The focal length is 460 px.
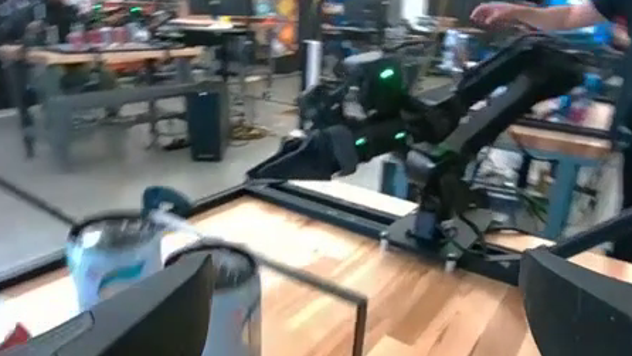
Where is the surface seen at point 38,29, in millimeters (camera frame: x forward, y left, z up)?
(3444, 2047, 1098)

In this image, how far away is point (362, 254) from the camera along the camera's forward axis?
705 mm

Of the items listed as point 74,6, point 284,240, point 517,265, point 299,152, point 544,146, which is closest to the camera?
point 299,152

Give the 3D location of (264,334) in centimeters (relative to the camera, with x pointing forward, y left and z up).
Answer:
(51.2, 5.8, -17.6)

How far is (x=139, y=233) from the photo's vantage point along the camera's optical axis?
296mm

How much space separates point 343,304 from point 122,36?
353.9cm

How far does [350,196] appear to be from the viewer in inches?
34.12

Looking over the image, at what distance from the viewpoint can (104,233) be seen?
0.969 ft

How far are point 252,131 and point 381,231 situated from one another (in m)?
3.781

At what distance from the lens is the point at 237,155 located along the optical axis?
3973mm

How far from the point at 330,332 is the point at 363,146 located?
0.737ft

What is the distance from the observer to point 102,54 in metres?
3.253

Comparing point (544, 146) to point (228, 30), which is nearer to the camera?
point (544, 146)

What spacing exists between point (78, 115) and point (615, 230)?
3.910 m

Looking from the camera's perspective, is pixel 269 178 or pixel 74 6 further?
pixel 74 6

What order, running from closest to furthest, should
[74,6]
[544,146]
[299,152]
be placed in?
[299,152]
[544,146]
[74,6]

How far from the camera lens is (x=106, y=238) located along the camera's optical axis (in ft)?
0.953

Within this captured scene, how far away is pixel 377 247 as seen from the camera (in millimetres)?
729

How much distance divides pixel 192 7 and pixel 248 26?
1.619 ft

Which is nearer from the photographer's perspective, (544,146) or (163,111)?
(544,146)

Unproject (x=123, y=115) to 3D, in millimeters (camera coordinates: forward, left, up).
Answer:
(4244, 1756, 568)

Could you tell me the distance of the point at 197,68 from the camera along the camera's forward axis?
4.078 metres

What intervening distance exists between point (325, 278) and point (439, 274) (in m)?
0.170
